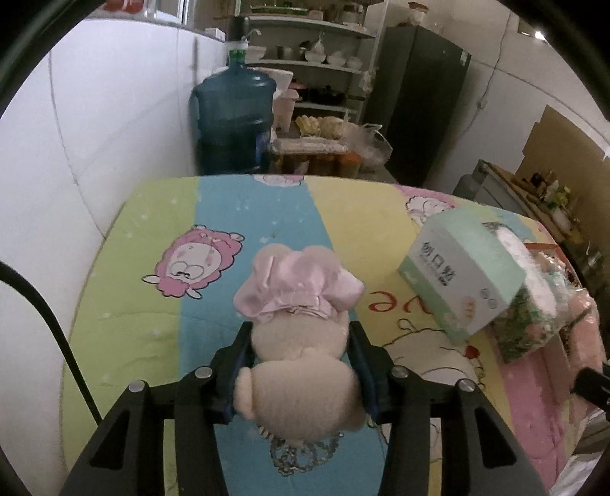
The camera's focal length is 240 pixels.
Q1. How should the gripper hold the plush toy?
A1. Gently, by the sides of its soft body.

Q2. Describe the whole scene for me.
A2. A black gripper is over a soft plush toy on a table with a colourful striped cartoon cloth. A pale green and white box and some packages are on the right side of the table. Behind it are a large blue water bottle, shelves of kitchenware and a dark fridge.

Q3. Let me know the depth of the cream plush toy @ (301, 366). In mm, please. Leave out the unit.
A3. 80

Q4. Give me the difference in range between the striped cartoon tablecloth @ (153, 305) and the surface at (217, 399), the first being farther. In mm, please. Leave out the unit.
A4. 85

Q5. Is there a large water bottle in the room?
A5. Yes, a blue one.

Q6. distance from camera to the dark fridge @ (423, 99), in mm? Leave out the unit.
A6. 1250

